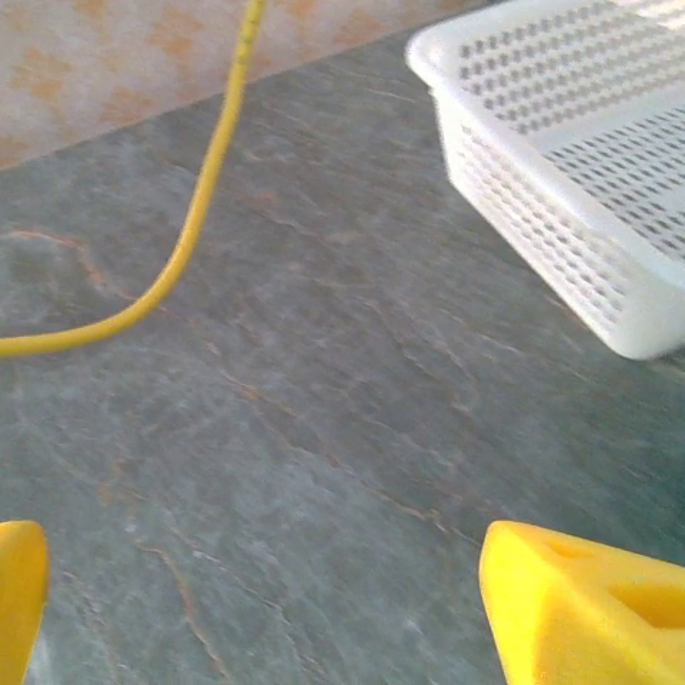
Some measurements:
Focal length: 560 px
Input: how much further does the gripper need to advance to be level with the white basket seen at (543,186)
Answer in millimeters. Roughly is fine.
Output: about 206 mm
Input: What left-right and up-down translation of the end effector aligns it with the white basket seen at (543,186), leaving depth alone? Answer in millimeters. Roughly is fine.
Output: right: 136 mm and up: 21 mm
